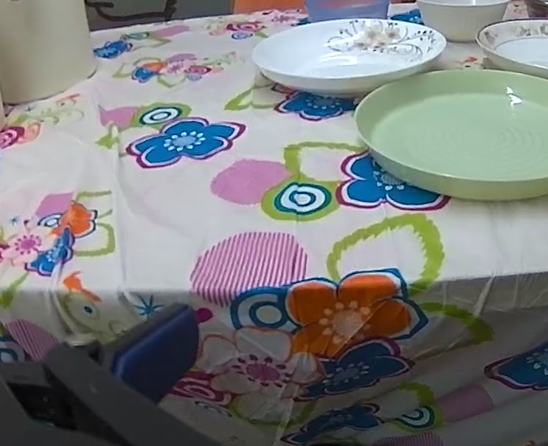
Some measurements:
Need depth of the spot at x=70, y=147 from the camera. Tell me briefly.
I'd estimate 45.0 centimeters.
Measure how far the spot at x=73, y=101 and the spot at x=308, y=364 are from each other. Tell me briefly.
roughly 40.2 centimeters
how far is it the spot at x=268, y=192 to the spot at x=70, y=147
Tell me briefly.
About 20.6 centimeters.
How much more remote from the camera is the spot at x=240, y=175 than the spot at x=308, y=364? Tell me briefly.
About 7.7 centimeters further away.
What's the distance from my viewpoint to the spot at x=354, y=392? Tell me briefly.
About 30.5 centimeters.
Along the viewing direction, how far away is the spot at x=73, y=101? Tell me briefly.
The spot at x=73, y=101 sits about 55.2 centimeters away.
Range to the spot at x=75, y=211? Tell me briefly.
About 35.8 centimeters from the camera.
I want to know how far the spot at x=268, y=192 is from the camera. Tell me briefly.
About 34.8 centimeters.
